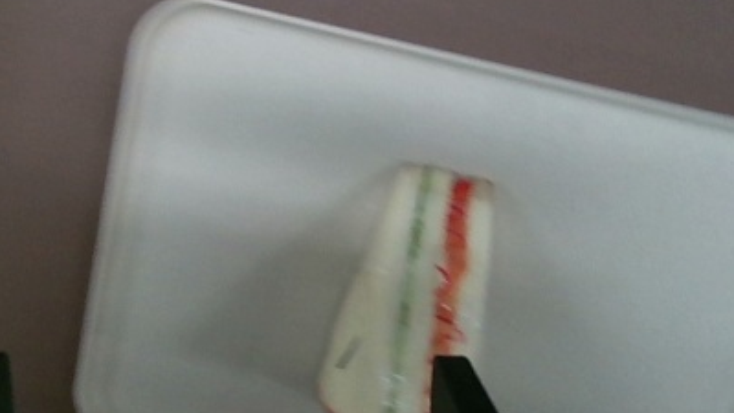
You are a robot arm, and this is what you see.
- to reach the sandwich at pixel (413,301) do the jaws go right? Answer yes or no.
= Yes.
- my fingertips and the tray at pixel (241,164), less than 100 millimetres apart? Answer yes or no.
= No.
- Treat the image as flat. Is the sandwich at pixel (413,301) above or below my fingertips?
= Above.
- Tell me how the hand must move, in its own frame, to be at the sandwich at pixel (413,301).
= Right by 80 millimetres, down by 61 millimetres, forward by 183 millimetres.
